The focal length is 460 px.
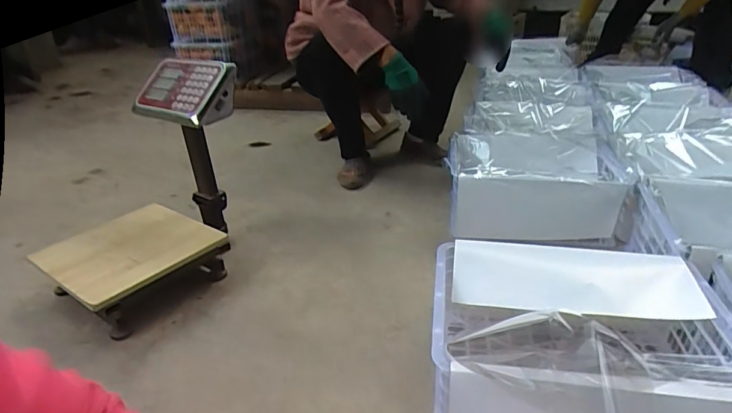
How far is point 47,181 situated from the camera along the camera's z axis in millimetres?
1712

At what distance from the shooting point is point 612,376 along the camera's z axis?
59.6 centimetres

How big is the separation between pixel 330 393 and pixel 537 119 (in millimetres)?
1139

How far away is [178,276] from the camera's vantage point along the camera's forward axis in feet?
3.55

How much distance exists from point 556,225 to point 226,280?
0.83 metres

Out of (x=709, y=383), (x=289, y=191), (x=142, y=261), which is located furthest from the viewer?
(x=289, y=191)

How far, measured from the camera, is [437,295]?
729mm

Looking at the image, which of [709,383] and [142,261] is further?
[142,261]

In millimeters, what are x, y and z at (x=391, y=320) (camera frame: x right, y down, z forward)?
(51, 228, 928)

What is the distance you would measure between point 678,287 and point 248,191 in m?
1.25

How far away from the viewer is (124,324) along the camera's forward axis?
922 millimetres

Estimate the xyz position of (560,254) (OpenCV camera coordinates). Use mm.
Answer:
(356, 89, 850)

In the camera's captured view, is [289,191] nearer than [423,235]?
No

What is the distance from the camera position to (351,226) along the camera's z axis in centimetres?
131.5

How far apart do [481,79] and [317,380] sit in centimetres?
159.3

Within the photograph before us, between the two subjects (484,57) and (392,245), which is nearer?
(392,245)

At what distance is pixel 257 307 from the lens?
3.199 feet

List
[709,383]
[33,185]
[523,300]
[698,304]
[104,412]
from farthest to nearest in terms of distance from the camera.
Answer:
[33,185] > [523,300] > [698,304] > [709,383] > [104,412]

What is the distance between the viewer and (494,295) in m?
0.87

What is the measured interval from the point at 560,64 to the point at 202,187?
1820mm

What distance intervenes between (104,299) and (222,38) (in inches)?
71.19

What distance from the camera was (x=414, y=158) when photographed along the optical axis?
67.46 inches

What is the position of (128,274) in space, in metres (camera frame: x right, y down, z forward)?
(-0.472, 0.135, 0.925)
